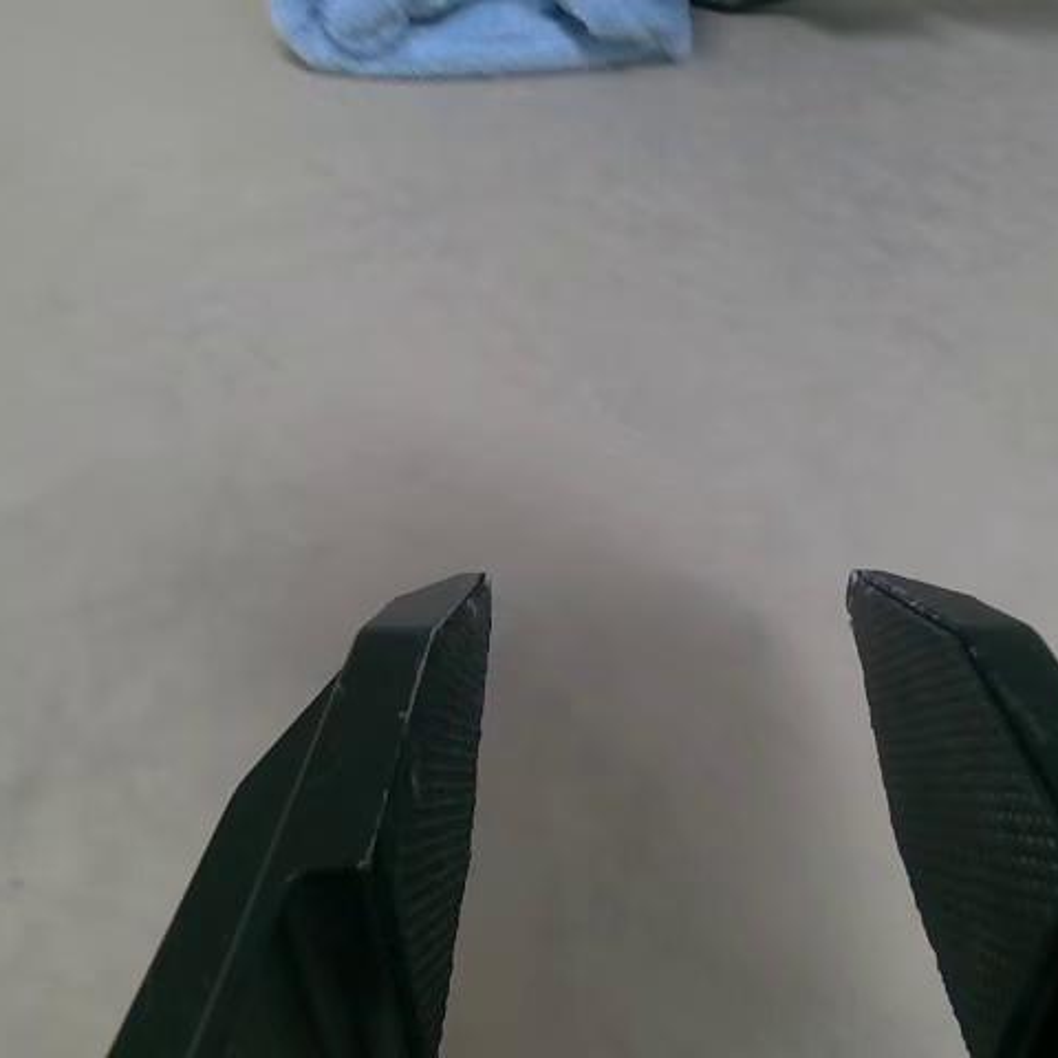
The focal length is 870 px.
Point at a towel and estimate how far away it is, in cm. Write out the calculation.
Location: (481, 34)
Edges: (283, 38), (691, 38)
Size in the image = 691 - 283 = 408 px
Actual size ≈ 12.0 cm
Depth = focal length · actual size / size in the image = 870 · 12.0 / 408 = 25.6 cm
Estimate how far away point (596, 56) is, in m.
0.260
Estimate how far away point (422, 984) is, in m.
0.067
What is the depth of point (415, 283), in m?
0.201
